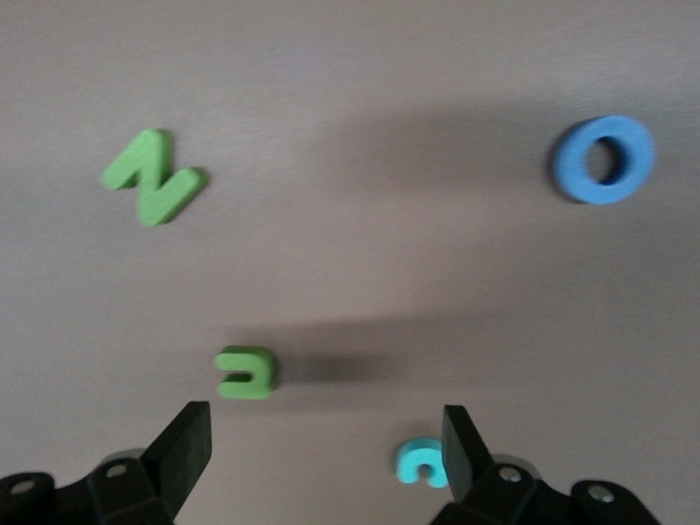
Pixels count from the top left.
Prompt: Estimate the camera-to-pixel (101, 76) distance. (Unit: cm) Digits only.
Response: 16.9

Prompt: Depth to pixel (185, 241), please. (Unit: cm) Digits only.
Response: 18.5

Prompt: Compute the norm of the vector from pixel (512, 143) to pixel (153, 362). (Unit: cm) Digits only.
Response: 18.7

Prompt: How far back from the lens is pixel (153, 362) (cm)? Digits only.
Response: 20.1

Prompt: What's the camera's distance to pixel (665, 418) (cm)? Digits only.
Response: 19.4

